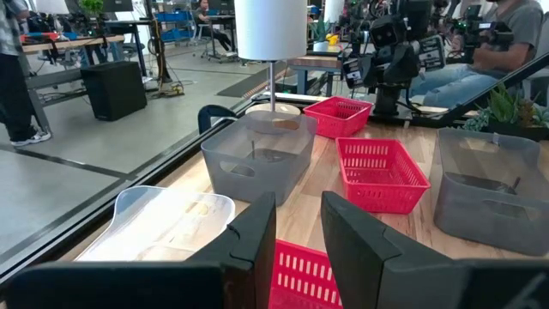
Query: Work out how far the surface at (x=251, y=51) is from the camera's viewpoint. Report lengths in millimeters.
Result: About 564 millimeters.
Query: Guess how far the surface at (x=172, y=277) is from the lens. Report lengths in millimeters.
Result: About 35 millimeters.
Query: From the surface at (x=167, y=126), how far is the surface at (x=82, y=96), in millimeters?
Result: About 1600 millimeters.
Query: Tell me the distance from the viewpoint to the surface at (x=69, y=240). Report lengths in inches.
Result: About 13.6 inches.
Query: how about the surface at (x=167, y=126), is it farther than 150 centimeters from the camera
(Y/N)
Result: Y.
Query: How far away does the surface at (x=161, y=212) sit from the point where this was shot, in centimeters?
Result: About 40.0 centimeters.
